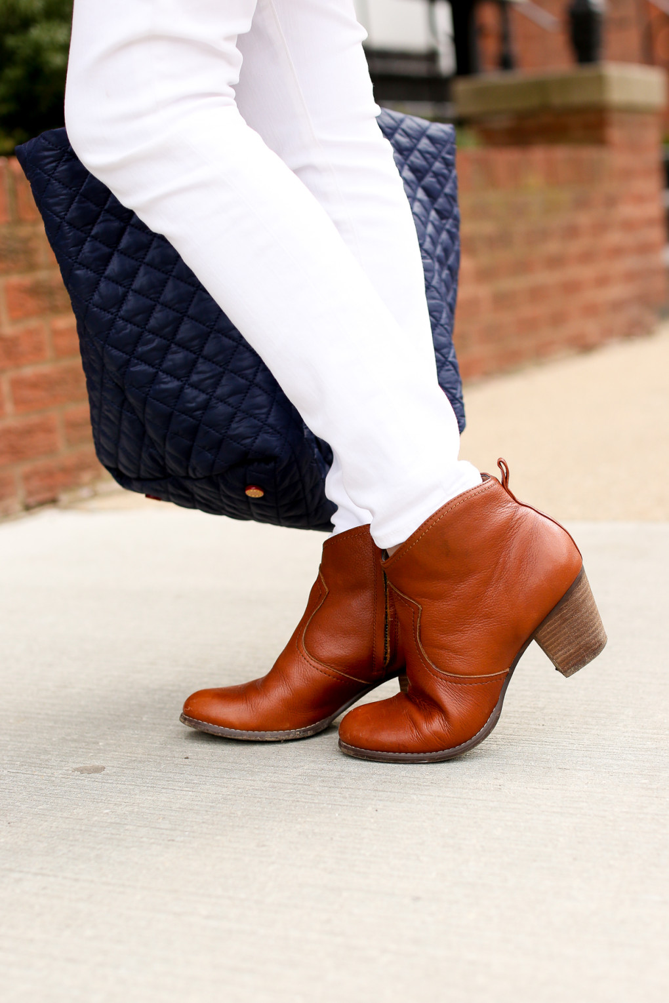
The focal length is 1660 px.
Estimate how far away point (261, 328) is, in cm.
138.7
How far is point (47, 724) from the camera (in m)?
1.649
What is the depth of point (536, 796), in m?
1.397
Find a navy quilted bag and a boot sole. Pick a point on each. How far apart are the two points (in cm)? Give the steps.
Navy quilted bag: pixel (197, 353), depth ≈ 149.5 cm
Boot sole: pixel (555, 642), depth ≈ 148.2 cm
Difference across the image ≈ 41.4 cm
Depth difference = 149.5 − 148.2 = 1.3 cm
Total distance = √(difference across the image² + depth difference²) = √(41.4² + 1.3²) = 41.4 cm
